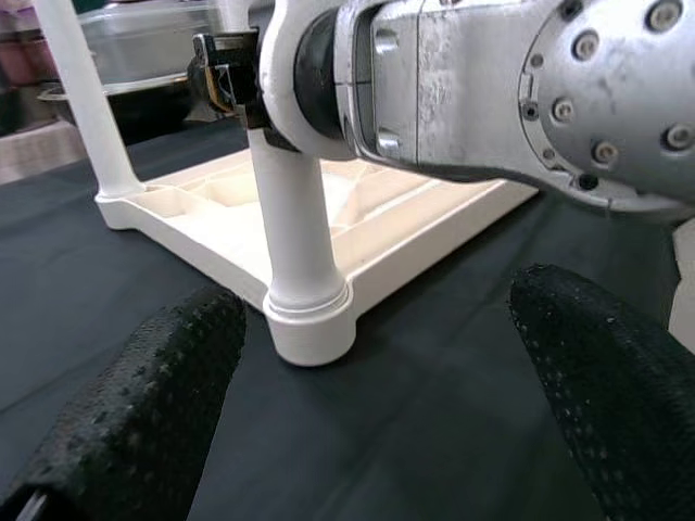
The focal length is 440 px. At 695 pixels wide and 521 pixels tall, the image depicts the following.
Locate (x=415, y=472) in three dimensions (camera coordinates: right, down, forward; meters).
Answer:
(0.029, 0.095, 0.197)

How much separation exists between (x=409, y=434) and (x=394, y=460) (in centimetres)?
1.6

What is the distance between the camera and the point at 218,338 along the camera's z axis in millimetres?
87

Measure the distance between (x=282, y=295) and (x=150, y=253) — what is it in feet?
0.734

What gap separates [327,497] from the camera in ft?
0.624

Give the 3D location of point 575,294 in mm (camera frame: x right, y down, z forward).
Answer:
(43, 6, 84)

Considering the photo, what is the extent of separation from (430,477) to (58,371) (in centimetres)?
23.4

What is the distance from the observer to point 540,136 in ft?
0.371

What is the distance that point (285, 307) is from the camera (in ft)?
0.799

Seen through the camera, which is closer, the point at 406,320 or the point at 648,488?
the point at 648,488

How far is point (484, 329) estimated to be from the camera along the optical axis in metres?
0.278

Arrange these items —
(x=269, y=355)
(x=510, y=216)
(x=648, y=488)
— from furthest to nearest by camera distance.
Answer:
(x=510, y=216), (x=269, y=355), (x=648, y=488)

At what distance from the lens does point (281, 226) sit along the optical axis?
0.224 m

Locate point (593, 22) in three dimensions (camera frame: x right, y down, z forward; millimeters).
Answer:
(53, -52, 96)

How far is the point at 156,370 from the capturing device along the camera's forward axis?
6.7 cm

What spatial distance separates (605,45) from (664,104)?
18 millimetres

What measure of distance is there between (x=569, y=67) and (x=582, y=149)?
0.062 feet

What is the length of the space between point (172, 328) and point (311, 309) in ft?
0.548

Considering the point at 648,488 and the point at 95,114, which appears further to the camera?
the point at 95,114

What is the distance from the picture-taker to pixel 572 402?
0.261ft

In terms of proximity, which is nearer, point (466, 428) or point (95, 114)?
point (466, 428)

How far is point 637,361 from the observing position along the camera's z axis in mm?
66

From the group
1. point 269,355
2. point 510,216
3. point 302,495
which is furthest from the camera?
point 510,216
